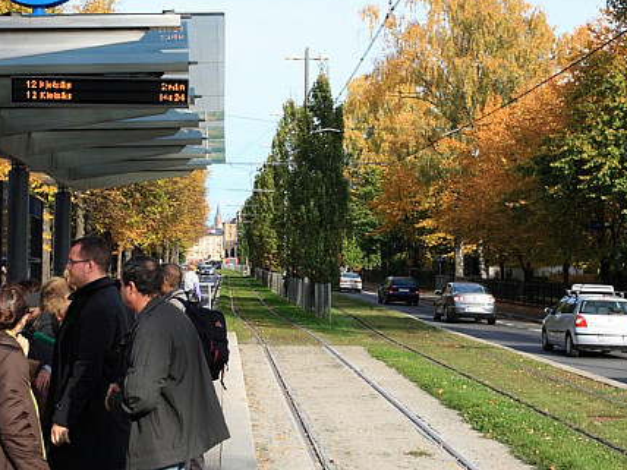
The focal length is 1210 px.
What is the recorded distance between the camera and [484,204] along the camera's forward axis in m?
53.5

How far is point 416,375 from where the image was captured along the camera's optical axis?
20757 millimetres

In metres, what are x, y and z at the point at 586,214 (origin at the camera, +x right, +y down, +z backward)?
(10.42, -0.79, -46.42)

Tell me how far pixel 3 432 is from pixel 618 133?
131 ft

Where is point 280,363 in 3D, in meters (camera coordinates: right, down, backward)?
(-0.64, 2.50, -23.50)

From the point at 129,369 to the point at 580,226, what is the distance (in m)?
42.5

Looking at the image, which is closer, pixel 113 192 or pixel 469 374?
pixel 469 374

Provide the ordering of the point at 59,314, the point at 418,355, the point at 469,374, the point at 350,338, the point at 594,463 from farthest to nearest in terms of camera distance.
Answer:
the point at 350,338 → the point at 418,355 → the point at 469,374 → the point at 594,463 → the point at 59,314

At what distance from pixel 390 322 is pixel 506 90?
62.2ft

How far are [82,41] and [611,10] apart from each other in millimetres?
31806

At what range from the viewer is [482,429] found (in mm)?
14358

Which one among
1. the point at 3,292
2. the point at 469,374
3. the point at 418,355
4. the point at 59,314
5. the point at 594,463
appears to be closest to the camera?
the point at 3,292

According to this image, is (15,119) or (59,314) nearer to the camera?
(59,314)

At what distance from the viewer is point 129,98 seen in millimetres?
11266

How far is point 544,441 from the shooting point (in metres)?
12.9

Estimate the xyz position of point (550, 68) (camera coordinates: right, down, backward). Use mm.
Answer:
(11057, -7817, -56655)

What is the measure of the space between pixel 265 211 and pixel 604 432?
5958cm

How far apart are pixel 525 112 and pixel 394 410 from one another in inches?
1482

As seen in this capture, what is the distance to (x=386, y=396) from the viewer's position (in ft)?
58.6

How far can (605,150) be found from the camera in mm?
43172

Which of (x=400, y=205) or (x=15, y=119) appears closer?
(x=15, y=119)

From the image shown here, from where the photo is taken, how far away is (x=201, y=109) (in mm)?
13478

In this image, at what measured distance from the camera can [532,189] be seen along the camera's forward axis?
48.8 meters
